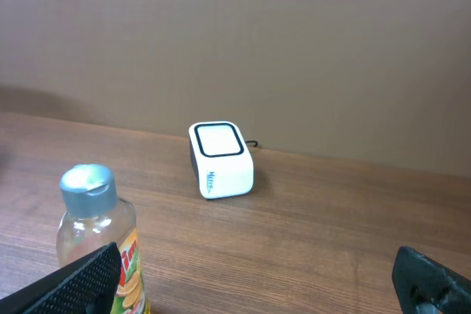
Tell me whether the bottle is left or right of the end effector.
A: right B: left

B

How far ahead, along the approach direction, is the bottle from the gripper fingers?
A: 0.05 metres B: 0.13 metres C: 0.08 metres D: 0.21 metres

C

